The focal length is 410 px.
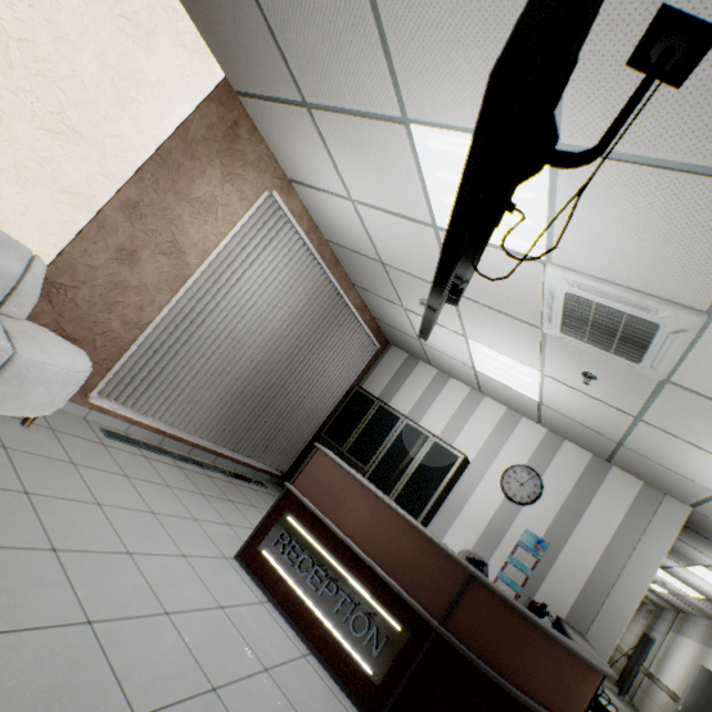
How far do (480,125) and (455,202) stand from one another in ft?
0.80

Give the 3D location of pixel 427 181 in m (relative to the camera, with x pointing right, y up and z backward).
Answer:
(0.54, 1.32, -3.12)

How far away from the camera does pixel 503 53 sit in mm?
691

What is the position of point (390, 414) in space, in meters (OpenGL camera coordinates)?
(0.55, -0.95, -6.69)

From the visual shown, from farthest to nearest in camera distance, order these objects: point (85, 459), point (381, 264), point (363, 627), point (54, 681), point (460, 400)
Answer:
point (460, 400) → point (381, 264) → point (85, 459) → point (363, 627) → point (54, 681)

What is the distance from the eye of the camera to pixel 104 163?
3.31m

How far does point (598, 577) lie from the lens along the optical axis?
17.3 feet

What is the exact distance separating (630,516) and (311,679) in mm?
4782

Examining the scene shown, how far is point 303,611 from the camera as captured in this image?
124 inches

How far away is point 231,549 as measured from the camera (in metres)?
3.66

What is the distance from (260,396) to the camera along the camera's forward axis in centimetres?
570

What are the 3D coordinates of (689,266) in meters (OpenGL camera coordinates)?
(1.85, 0.50, -2.29)

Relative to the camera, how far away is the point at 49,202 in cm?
316

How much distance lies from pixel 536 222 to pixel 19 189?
3673 millimetres

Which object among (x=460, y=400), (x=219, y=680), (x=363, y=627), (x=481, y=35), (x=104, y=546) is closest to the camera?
(x=481, y=35)

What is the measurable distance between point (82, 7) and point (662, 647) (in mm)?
19436

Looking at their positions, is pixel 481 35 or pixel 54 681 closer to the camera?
pixel 54 681

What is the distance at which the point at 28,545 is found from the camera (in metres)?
2.11

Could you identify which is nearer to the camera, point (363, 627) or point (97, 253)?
point (363, 627)

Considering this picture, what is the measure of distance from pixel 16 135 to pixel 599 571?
7408mm

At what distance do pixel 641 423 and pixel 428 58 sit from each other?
3911 millimetres

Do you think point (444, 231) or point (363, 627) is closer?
point (363, 627)

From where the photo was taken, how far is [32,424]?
3262 millimetres
